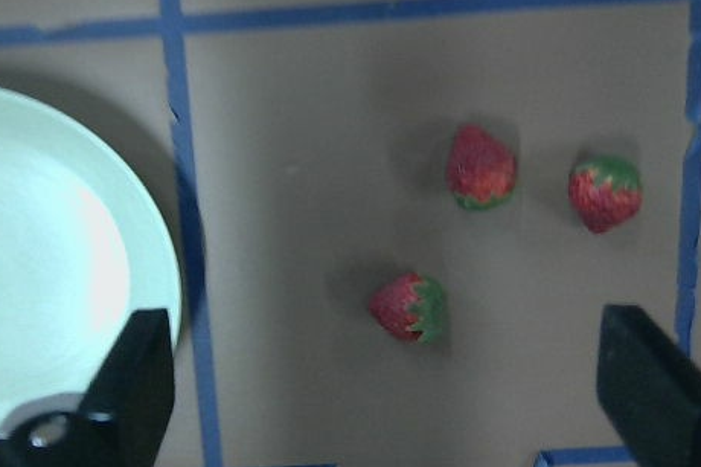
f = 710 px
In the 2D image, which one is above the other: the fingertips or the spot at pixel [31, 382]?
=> the fingertips
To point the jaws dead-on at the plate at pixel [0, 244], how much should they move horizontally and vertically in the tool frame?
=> 17.4 centimetres to the left, 3.9 centimetres down
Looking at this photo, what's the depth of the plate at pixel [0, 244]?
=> approx. 34.0 centimetres
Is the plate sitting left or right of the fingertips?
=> left
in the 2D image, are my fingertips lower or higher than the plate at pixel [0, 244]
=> lower
